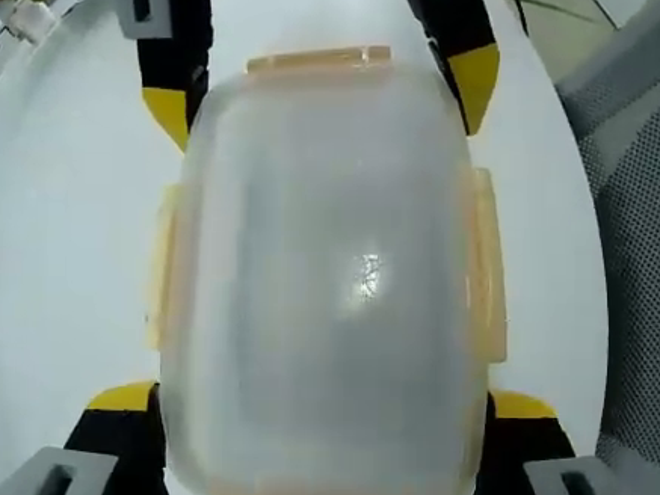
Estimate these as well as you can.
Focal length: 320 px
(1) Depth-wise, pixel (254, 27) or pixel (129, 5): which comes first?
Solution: pixel (129, 5)
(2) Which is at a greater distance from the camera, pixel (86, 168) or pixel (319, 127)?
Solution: pixel (86, 168)
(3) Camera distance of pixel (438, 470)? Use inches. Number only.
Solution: 3.4
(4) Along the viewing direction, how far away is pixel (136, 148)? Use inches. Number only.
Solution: 8.4
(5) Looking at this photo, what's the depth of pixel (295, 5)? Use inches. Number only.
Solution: 9.1
